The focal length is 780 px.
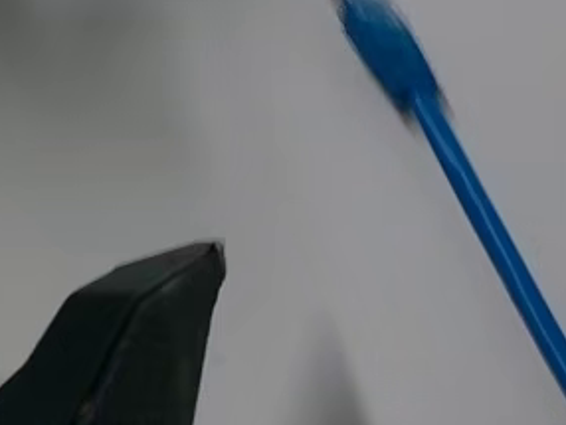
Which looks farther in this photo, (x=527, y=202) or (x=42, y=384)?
(x=527, y=202)

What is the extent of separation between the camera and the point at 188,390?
91mm

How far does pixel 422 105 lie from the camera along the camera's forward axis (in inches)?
6.38

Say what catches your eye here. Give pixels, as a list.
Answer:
- cable [531, 299]

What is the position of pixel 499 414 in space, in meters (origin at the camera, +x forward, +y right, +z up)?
(0.126, 0.036, -0.033)

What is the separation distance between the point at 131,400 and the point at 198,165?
4.16 inches

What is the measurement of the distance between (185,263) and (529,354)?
6.7 centimetres

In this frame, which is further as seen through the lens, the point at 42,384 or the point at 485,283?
the point at 485,283

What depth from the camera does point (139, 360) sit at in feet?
0.249

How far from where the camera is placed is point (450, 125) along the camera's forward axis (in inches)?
6.29

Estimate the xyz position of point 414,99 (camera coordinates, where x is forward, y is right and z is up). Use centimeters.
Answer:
(16.3, 2.8, 2.4)

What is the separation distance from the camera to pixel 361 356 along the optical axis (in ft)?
0.457

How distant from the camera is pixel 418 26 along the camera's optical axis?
0.178 meters

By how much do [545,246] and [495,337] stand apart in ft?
0.065

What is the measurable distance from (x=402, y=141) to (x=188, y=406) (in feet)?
0.282

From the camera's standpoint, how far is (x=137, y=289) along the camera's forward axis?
0.081m

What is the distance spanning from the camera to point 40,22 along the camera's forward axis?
0.227 meters
